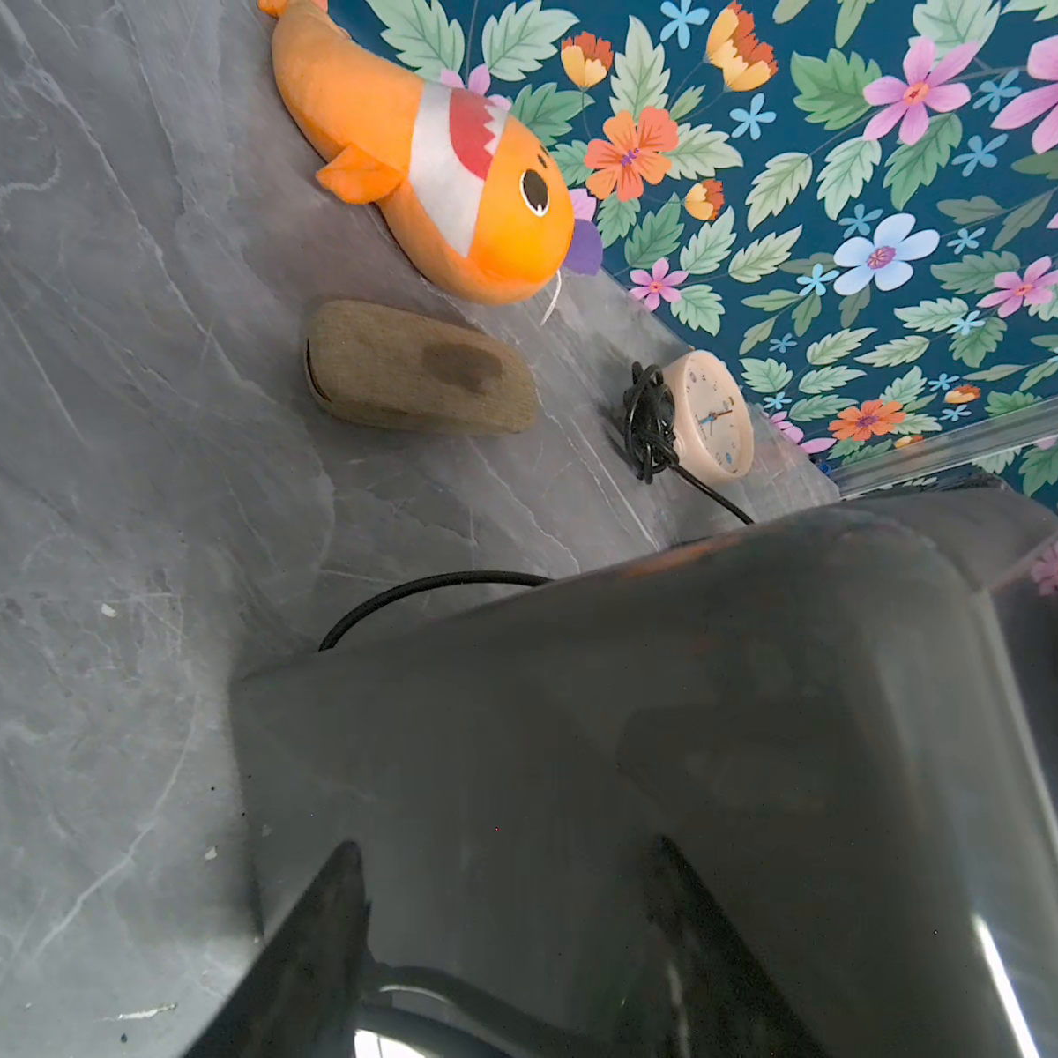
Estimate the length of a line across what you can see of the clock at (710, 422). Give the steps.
Real size ≈ 13.1 cm
Endpoints: (698, 350), (721, 483)
Size in pixels = √((721 - 698)² + (483 - 350)²) = 135 px
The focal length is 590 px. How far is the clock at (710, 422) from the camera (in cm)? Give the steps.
Depth = focal length · real size / size in pixels = 590 · 13.1 / 135 = 57.3 cm
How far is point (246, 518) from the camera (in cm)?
29.0
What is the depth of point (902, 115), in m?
0.46
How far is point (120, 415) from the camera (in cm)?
26.3
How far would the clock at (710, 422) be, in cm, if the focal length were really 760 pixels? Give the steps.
Depth = focal length · real size / size in pixels = 760 · 13.1 / 135 = 73.7 cm
